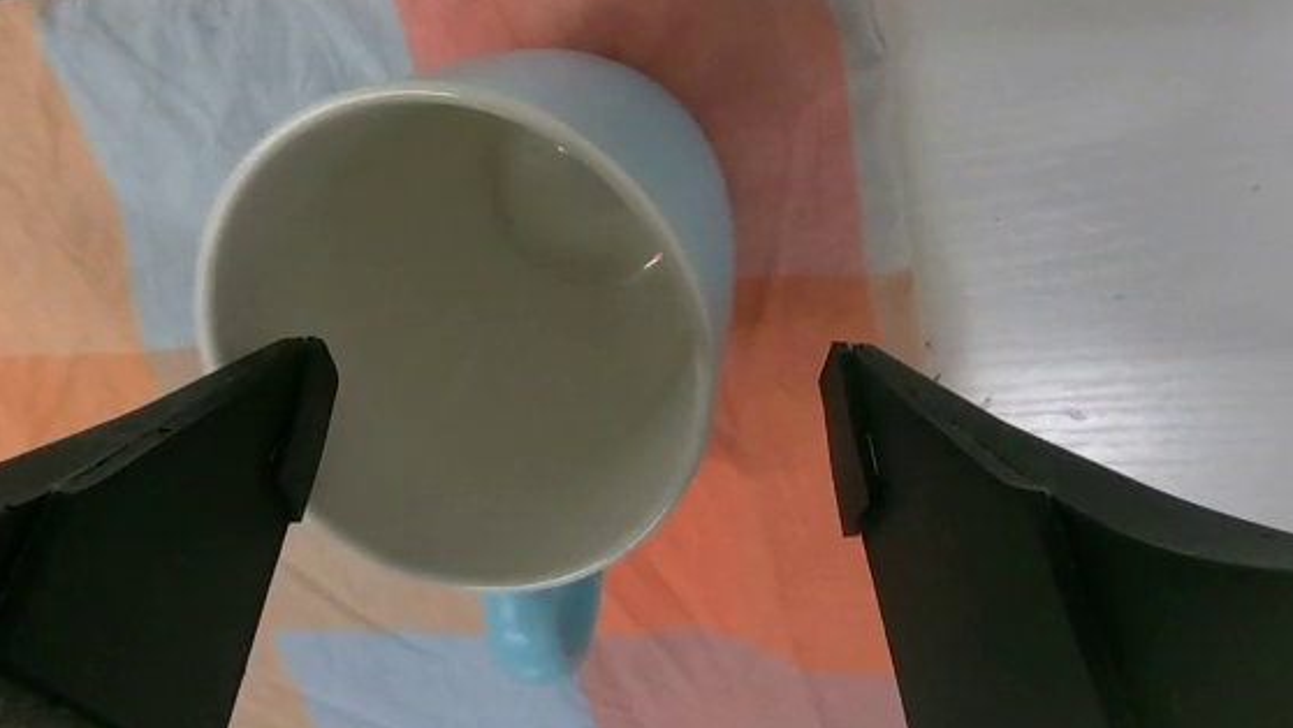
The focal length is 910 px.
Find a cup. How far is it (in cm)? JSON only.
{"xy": [499, 235], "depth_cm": 22.5}
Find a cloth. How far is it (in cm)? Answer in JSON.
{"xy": [45, 147], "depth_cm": 24.7}
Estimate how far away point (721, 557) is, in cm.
24.3
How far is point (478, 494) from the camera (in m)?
0.162
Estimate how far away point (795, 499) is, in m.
0.230
